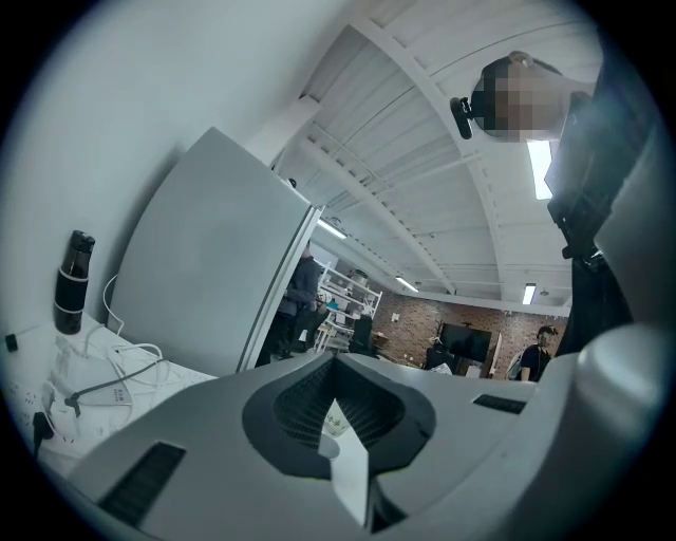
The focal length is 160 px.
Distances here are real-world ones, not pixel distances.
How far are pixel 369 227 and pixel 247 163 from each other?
10.330ft

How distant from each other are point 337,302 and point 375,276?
1.41m

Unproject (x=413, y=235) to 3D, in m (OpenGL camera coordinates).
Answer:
(1.525, 0.713, -2.998)

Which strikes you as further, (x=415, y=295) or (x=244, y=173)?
(x=415, y=295)

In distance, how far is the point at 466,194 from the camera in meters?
1.63

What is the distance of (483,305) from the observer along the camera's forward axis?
3353 millimetres

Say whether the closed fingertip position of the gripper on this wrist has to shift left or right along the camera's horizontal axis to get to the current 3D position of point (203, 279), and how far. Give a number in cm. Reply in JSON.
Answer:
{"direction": "left", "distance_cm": 43.5}

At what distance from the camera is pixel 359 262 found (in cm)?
447.0

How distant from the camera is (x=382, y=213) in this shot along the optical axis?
2.52m

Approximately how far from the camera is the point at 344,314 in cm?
379.6

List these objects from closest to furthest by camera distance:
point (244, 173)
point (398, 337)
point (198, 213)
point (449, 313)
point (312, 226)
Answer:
1. point (198, 213)
2. point (244, 173)
3. point (312, 226)
4. point (449, 313)
5. point (398, 337)

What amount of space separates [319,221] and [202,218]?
2.71 meters

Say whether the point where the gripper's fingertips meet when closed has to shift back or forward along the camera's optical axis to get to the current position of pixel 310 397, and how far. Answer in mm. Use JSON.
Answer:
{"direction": "back", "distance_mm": 36}

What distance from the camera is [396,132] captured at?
1340 millimetres

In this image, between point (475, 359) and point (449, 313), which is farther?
point (449, 313)

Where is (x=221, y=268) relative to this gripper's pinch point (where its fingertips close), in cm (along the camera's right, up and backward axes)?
(-38.9, 5.8, -34.4)

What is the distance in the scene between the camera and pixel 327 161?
6.512ft

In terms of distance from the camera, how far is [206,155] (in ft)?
1.18

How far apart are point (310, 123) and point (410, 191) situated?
5.262ft

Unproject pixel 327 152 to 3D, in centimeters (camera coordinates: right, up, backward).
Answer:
(-14.0, 166.0, -194.2)

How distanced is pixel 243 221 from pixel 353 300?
12.365ft

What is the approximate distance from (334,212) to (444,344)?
13.568ft

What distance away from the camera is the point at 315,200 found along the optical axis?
318.3cm

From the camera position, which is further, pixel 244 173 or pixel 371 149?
pixel 371 149

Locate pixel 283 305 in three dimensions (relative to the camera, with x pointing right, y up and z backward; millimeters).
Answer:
(-499, -328, -1403)

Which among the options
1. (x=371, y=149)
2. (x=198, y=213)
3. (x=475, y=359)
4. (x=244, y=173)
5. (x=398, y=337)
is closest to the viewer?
(x=198, y=213)

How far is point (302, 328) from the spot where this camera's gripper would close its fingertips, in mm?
2111
